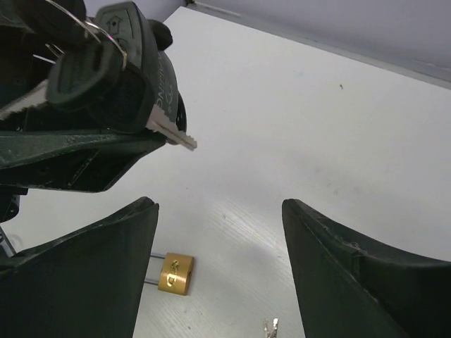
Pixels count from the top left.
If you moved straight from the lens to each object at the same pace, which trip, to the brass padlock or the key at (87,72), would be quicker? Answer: The key
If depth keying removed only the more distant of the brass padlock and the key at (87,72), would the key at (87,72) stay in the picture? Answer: Yes
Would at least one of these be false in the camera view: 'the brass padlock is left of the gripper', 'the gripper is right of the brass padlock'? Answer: No
